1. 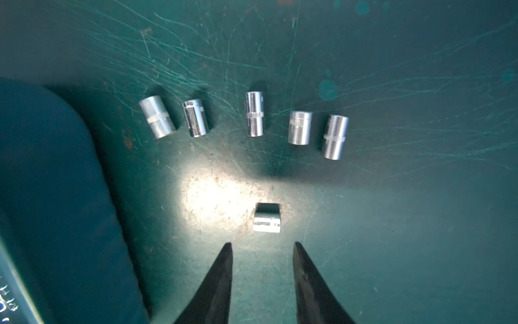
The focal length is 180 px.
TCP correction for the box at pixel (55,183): Left: 0.104 meters and up: 0.036 meters
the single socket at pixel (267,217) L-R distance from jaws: Right: 0.005 meters
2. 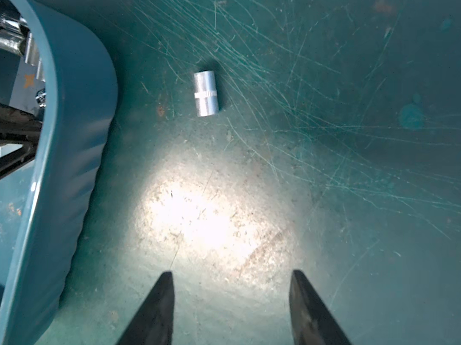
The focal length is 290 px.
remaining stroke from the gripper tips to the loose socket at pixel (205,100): 0.087 meters
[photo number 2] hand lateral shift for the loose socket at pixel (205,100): Left: 0.011 meters
